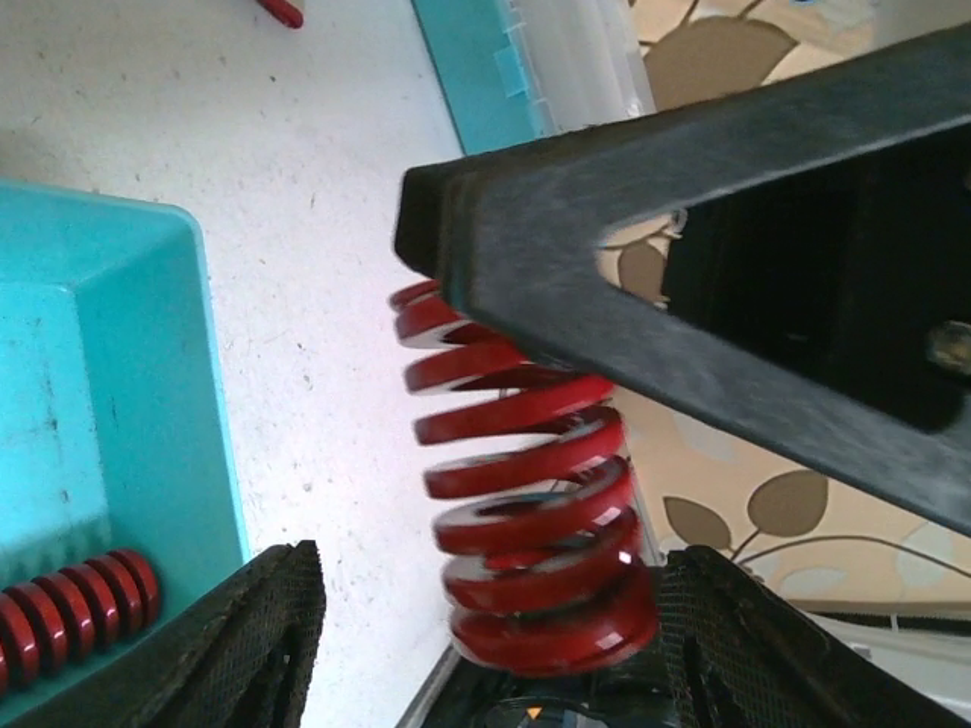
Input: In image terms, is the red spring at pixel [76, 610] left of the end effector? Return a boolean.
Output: True
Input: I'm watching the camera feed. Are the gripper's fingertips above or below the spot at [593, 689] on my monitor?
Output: In the shot, the gripper's fingertips are above the spot at [593, 689].
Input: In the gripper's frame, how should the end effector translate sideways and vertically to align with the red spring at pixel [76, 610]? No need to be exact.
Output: Go 13 centimetres left and 7 centimetres down.
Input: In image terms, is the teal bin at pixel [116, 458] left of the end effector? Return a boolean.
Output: True
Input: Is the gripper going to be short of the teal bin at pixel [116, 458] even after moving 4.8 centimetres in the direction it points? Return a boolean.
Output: True
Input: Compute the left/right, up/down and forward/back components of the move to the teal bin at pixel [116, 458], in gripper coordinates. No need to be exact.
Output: You'd move 14 centimetres left, 5 centimetres down and 10 centimetres forward.
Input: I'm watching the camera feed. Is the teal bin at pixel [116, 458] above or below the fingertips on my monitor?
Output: The teal bin at pixel [116, 458] appears above the fingertips in the photo.
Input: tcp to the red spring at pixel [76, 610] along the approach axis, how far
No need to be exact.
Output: That'd be 6 centimetres.
